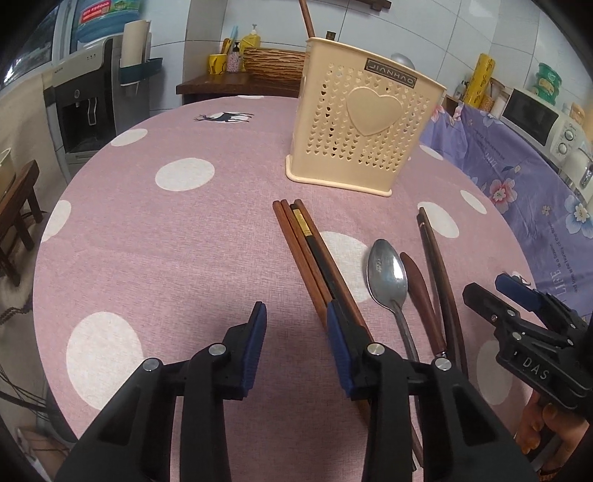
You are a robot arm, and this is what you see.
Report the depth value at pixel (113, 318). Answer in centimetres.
11.1 centimetres

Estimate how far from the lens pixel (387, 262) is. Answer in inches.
6.4 inches

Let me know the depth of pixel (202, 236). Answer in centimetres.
17.2 centimetres

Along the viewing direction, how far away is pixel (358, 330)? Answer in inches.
3.6 inches

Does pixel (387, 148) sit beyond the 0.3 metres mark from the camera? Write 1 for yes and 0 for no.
0

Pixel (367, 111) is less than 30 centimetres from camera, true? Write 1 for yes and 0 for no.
1

